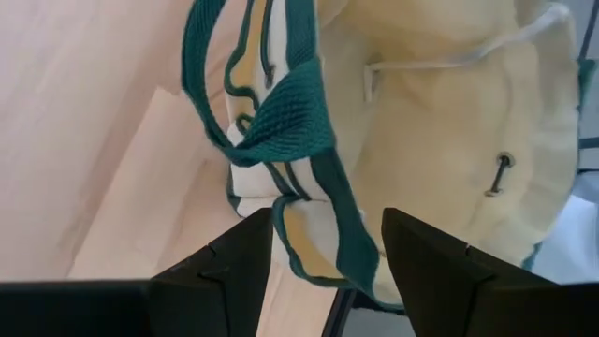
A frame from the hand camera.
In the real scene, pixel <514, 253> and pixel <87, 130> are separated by 0.253 meters, point to point.
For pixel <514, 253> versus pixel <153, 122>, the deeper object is pixel <153, 122>.
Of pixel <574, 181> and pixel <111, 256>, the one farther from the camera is pixel <111, 256>.
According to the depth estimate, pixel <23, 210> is 0.178 meters from the camera.
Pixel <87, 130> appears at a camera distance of 0.188 meters.
